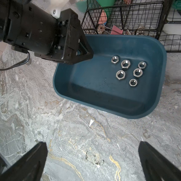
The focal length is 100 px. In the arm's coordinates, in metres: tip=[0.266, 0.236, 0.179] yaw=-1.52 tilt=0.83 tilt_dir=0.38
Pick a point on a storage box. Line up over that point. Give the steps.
Storage box: at (156, 96)
Where the gripper would land: (117, 133)
Offset right in the image: about 0.081 m
Offset up in the image: about 0.063 m
Image right, in the arm's axes = (cos(yaw), sin(yaw)) = (cos(-1.52), sin(-1.52)) = (0.051, -0.999)
Image up, in the arm's axes = (-sin(yaw), cos(yaw)) = (0.999, 0.051)
Move = offset right * image right + offset up * image up = 0.081 * (0.051, -0.999) + 0.063 * (0.999, 0.051) = (0.067, -0.078) m
New position = tip + move = (0.266, 0.236) + (0.067, -0.078) = (0.333, 0.158) m
Distance to move = sqrt(0.067^2 + (-0.078)^2) = 0.103 m
Lined up before the move (within 0.02 m)? 0.103 >= 0.02, so no
